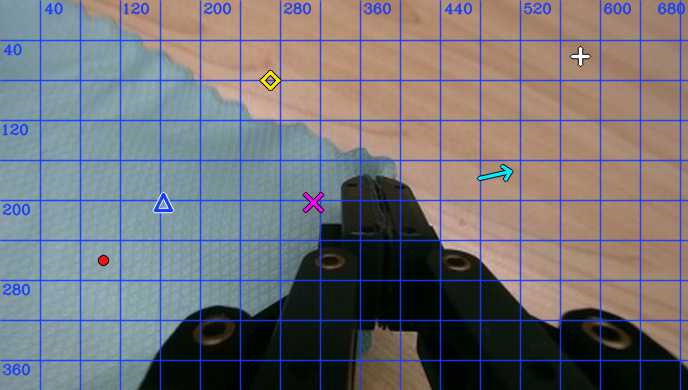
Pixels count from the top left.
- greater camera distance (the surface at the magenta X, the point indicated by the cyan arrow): The point indicated by the cyan arrow.
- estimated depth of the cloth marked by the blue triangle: 12cm.
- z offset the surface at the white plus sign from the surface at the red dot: 6cm.
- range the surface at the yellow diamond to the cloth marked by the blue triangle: 7cm.
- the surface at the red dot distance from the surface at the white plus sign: 23cm.
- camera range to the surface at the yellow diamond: 15cm.
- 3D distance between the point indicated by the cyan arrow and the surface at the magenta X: 9cm.
